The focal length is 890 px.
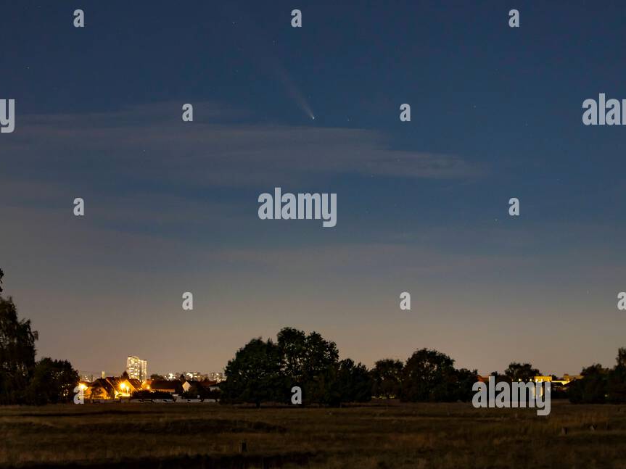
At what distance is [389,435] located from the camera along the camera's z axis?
60.0m

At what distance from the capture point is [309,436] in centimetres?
5943

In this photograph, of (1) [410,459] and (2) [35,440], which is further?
(2) [35,440]

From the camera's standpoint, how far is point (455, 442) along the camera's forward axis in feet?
170

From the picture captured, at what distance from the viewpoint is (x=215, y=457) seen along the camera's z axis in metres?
43.3

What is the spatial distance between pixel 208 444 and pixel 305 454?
9800 millimetres

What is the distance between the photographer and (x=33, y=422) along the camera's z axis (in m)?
79.1

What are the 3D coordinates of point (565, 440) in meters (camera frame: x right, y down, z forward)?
(14.88, 12.15, 52.96)

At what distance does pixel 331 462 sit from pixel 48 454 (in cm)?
1473

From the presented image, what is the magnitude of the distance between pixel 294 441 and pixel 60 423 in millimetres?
31417

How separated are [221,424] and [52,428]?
47.3ft

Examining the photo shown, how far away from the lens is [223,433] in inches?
2536

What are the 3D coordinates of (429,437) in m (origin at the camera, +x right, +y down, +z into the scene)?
(7.23, 12.67, 55.85)

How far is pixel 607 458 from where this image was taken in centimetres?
4116

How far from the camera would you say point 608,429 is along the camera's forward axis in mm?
64210

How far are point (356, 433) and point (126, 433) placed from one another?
1663 cm

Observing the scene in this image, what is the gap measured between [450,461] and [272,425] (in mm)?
36028

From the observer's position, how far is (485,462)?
3934 centimetres

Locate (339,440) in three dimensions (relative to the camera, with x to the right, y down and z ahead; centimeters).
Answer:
(163, 1288, 5588)
